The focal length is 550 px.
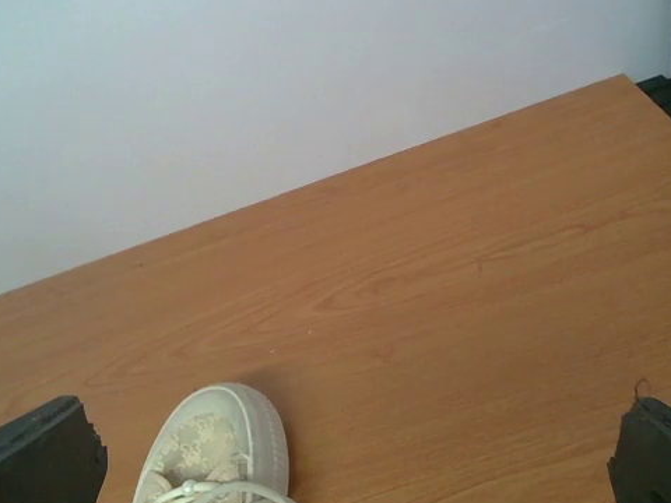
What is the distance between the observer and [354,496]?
1.163 ft

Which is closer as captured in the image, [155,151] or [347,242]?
[347,242]

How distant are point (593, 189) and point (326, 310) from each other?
25.4 centimetres

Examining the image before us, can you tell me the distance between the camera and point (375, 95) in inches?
22.15

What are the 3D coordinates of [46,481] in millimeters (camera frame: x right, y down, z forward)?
(-42, 33, 81)

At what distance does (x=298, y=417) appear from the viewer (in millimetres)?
413

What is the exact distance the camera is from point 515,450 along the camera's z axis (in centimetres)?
33.7

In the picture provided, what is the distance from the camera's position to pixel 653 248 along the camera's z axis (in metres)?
0.401

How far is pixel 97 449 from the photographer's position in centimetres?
9.5

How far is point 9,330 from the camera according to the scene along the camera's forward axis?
648mm

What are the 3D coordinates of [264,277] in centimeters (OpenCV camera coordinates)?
(-6.9, 2.5, 54.4)

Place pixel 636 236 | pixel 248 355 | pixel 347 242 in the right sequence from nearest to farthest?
pixel 636 236, pixel 248 355, pixel 347 242

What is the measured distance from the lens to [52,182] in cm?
61.3

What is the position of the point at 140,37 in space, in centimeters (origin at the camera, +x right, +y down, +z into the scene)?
(-18.1, -20.0, 50.5)

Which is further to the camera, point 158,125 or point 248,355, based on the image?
point 158,125

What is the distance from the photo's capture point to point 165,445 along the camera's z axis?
1.225 ft

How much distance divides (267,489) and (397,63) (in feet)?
1.324

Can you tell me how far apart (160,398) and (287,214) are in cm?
23.4

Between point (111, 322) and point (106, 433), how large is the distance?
0.475 feet

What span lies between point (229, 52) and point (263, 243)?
19.5cm

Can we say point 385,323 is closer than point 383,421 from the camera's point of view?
No

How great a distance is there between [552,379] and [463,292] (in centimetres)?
10.3

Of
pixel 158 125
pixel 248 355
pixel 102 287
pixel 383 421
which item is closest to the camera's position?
pixel 383 421
